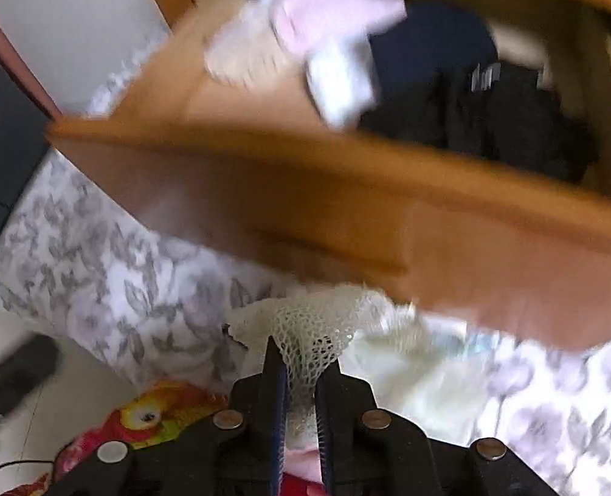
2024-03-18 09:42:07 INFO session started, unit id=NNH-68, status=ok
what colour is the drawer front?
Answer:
orange-brown
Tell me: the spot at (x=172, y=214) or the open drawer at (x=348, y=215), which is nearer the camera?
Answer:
The open drawer at (x=348, y=215), by the look of it.
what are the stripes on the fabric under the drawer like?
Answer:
it's not striped, it has a floral pattern
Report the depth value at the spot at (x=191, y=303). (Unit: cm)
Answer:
Around 42.3 cm.
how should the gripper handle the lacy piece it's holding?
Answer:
gently, so the holes don't snag
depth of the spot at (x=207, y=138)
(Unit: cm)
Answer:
Looks like 15.6 cm.
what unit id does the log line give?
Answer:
the unit id in the log is NNH-68.
